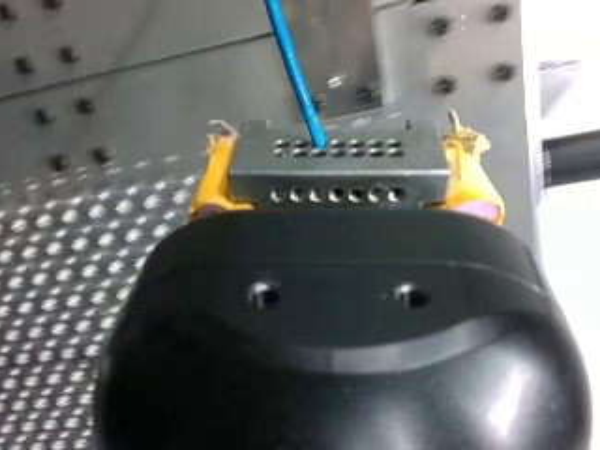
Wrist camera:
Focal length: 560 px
Q: Tell me the distance from the viewpoint to the grey rectangular connector at pixel x=340, y=177.
Options: 13.6 cm | 2.9 cm | 6.3 cm | 1.3 cm
A: 13.6 cm
Q: Less than 30 cm from the camera: is that where the spot at pixel x=87, y=338 is?
Options: No | Yes
A: No
Q: In this picture, how far from the camera is the spot at pixel x=27, y=327?
Options: 42.2 cm | 27.5 cm | 64.6 cm | 99.0 cm
A: 42.2 cm
